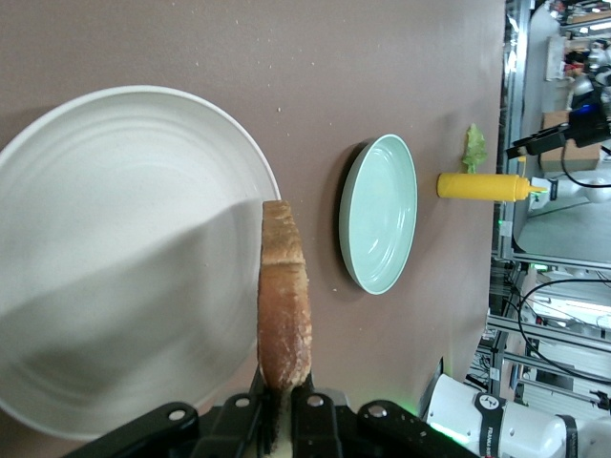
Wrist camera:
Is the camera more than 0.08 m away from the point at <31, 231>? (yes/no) Yes
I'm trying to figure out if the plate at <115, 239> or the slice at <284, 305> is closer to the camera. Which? slice
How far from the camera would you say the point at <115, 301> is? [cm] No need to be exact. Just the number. 20
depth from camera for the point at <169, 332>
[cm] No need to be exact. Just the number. 23
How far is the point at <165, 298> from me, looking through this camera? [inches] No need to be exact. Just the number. 9
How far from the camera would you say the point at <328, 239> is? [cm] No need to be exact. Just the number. 41
